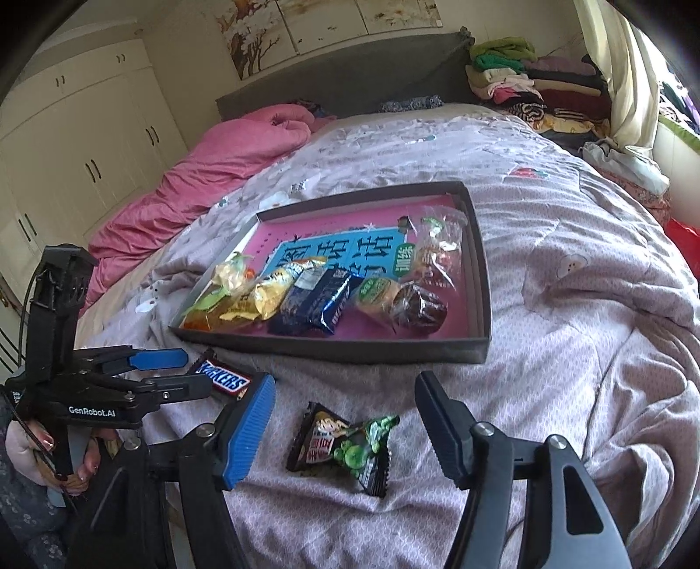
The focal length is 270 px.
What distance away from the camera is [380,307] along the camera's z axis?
0.600 feet

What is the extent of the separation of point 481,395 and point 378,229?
21.3cm

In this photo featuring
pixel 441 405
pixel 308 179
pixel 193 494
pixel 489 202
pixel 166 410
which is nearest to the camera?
pixel 193 494

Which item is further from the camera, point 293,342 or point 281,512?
point 293,342

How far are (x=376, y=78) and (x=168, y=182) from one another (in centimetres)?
165.0

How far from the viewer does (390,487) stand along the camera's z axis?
12.0 cm

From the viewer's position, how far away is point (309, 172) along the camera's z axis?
55.9cm

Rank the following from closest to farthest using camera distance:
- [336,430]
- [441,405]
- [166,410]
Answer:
[441,405] → [336,430] → [166,410]

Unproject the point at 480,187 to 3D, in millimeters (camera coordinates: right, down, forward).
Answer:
(173, -153, 292)

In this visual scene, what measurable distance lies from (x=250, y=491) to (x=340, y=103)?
2179mm

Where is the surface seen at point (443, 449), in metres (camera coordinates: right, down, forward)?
(0.032, 0.047, 0.075)

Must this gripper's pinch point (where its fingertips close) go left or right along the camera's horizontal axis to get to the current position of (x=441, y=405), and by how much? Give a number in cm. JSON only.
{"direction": "right", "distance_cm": 3.3}

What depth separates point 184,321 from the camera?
0.859 ft

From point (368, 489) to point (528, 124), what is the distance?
1.616 metres

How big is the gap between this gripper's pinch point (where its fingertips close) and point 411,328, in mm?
59

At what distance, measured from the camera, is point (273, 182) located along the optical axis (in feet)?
2.035

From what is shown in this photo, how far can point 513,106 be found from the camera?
936mm

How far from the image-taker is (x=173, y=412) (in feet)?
0.590

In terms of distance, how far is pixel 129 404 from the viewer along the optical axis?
4.03 inches

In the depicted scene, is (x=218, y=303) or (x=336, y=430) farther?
(x=218, y=303)

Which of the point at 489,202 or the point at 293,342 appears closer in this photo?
the point at 293,342

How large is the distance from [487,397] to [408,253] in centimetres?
15.5

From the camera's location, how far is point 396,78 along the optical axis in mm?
1358

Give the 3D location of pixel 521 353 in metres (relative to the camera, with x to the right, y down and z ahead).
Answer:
(0.111, 0.030, 0.143)

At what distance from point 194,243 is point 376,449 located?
1.636 ft

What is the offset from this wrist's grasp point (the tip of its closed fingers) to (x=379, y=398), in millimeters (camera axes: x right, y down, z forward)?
(20, 24, 40)

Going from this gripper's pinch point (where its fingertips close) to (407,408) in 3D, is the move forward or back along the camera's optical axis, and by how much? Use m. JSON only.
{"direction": "forward", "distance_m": 0.028}
